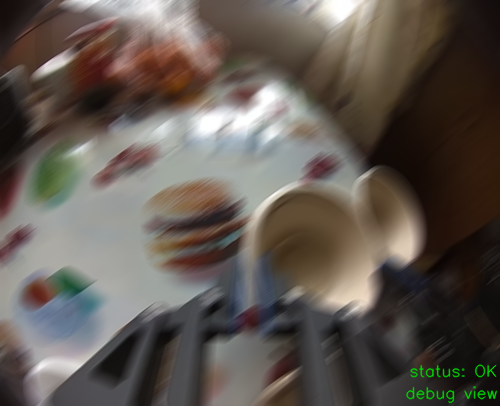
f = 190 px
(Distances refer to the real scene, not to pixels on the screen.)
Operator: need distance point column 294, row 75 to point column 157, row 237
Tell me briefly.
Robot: Looks like 67.3 centimeters.
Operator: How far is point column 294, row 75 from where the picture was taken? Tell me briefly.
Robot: Roughly 53.9 centimeters.
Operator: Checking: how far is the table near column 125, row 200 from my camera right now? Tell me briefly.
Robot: About 15.4 centimeters.
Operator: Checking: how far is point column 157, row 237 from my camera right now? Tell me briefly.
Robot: Estimated at 14.9 centimeters.
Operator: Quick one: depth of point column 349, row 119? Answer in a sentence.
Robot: The camera is 40.2 centimeters from point column 349, row 119.
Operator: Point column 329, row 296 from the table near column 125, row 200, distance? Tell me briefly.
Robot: Around 21.3 centimeters.
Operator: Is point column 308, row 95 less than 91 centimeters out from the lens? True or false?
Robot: true
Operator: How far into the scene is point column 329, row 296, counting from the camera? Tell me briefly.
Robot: 15.8 centimeters or so.
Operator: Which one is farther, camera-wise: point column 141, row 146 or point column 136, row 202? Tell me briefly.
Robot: Looks like point column 141, row 146.
